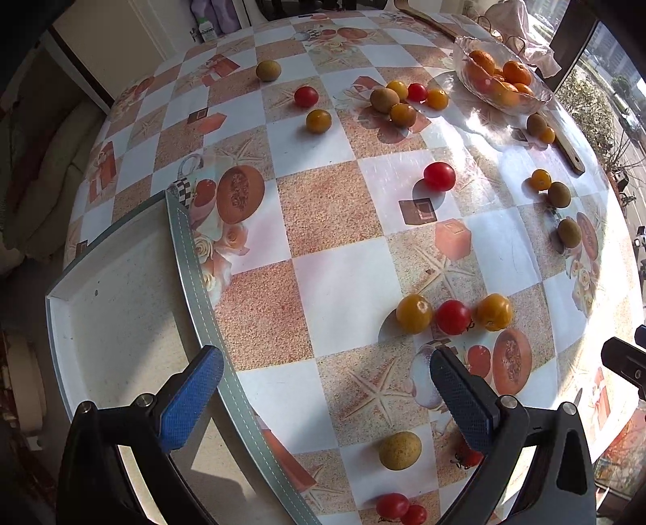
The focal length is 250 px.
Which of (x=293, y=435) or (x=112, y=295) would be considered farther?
(x=112, y=295)

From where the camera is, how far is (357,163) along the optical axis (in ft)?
0.582

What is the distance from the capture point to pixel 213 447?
139 mm

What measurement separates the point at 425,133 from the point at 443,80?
0.111 meters

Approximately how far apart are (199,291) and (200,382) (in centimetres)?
8.0

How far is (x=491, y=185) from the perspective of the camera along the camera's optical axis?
16.7 cm

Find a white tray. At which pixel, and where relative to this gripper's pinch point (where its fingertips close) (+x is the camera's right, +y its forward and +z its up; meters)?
(117, 306), offset (-0.186, 0.034, 0.007)

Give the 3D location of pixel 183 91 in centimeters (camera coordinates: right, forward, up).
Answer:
(-19.2, 22.6, 25.0)

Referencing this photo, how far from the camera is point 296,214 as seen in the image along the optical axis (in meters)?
0.172

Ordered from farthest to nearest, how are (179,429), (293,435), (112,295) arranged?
(112,295) > (293,435) > (179,429)

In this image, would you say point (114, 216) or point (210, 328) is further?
point (114, 216)

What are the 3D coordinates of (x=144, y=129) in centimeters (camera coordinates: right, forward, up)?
(-23.3, 21.6, 18.8)

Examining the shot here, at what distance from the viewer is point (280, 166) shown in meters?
0.182

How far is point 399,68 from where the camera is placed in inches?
7.98

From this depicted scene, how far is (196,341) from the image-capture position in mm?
156

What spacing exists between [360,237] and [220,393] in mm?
132

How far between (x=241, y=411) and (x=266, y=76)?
303mm

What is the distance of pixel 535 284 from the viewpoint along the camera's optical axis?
148mm
